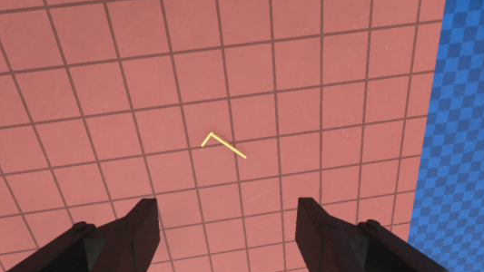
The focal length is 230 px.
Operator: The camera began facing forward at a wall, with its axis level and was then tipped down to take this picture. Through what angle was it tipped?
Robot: Approximately 71 deg.
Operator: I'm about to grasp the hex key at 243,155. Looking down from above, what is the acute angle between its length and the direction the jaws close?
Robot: Approximately 37 deg.
